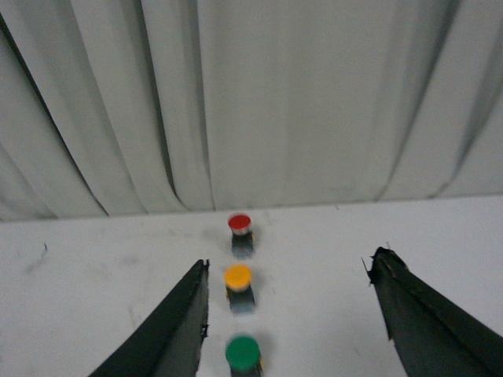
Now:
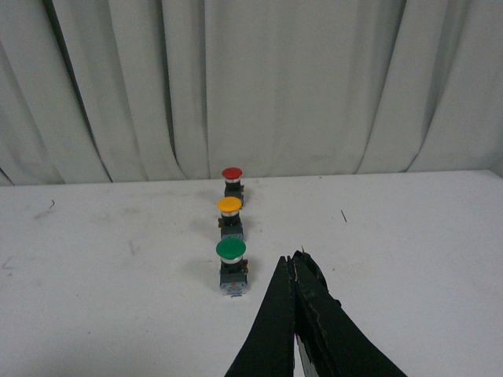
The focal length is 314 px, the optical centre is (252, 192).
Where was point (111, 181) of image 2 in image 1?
[107, 214]
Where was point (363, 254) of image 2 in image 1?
hidden
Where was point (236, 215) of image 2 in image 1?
[247, 289]
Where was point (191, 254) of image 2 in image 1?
hidden
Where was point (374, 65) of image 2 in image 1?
[407, 92]
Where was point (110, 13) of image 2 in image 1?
[84, 45]
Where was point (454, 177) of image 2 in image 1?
[490, 205]
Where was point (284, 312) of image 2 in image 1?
on the gripper
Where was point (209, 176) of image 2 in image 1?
[214, 207]
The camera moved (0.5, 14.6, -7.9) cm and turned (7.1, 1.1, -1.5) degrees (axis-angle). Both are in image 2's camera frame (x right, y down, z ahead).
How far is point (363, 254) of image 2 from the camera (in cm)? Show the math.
Same point in image 1: hidden, so can't triangulate
Depth ~ 48.7 cm
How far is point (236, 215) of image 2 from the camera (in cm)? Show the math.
Same point in image 1: (247, 289)
Lens distortion: small
With the camera's turn undone = (247, 289) rotated by (-7.1, -1.1, 1.5) degrees = (237, 333)
Parallax in y = 333 - 215 = 118 px
Pixels from centre = 333 - 192 = 141 px
Depth = (focal length * move down - pixels from centre * move ahead) / parallax = (314 * 14.6 - 141 * (-7.9)) / 118 = (4584.4 - (-1113.9)) / 118 = 5698.3 / 118 = 48.3 cm
